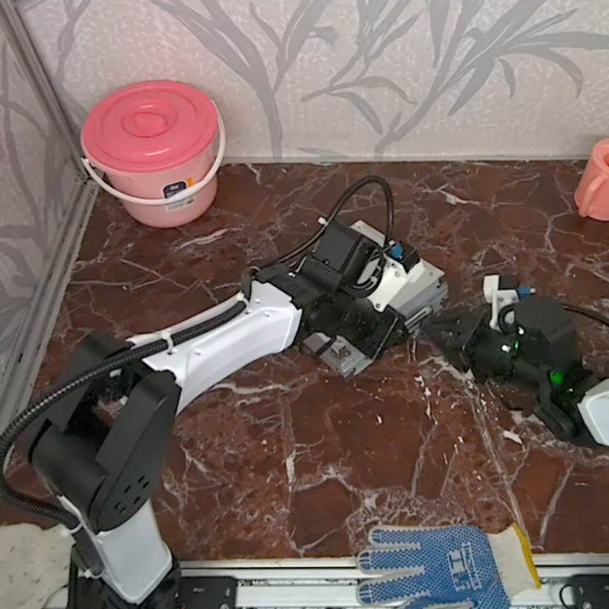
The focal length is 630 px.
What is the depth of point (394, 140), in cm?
124.3
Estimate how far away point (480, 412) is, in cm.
91.5
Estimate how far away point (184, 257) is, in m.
1.091
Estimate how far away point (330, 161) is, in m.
1.237
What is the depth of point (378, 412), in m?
0.915
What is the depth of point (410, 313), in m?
0.909
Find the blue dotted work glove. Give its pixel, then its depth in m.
(459, 571), 0.776 m
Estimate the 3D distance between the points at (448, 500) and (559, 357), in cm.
27.6
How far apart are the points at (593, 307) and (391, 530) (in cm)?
48.2
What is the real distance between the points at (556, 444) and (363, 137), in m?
0.650
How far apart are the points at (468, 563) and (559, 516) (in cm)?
14.0
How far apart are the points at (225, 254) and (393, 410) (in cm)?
39.9
